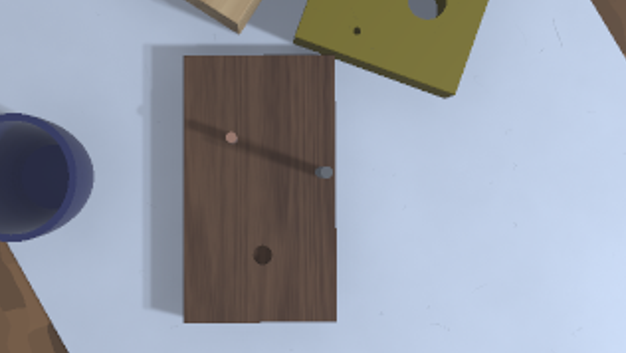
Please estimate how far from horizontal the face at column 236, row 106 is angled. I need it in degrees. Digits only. 0
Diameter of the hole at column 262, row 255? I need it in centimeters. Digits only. 1.2
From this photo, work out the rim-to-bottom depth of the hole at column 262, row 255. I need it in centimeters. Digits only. 0.7
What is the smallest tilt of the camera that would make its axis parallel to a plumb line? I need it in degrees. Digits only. 3
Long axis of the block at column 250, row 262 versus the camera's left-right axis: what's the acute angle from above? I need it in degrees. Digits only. 90
